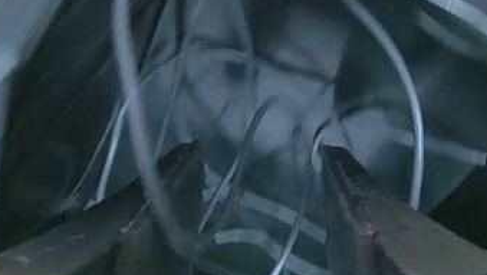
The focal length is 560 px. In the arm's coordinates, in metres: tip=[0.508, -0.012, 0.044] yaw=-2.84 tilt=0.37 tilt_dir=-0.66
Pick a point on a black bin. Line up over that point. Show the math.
Black bin: pixel (451, 12)
Going straight down, the gripper lands at: (276, 111)
Gap right in the image ~ 0.040 m
Gap up in the image ~ 0.057 m
Image right, in the arm's axes = (cos(yaw), sin(yaw)) = (cos(-2.84), sin(-2.84)) = (-0.955, -0.297)
Image up, in the arm's axes = (-sin(yaw), cos(yaw)) = (0.297, -0.955)
Move = gap right * image right + gap up * image up = 0.040 * (-0.955, -0.297) + 0.057 * (0.297, -0.955) = (-0.021, -0.066) m
Goal = tip + move = (0.508, -0.012) + (-0.021, -0.066) = (0.487, -0.078) m
Distance to move = sqrt((-0.021)**2 + (-0.066)**2) = 0.069 m
Lined up already (within 0.02 m)? 0.069 >= 0.02, so no
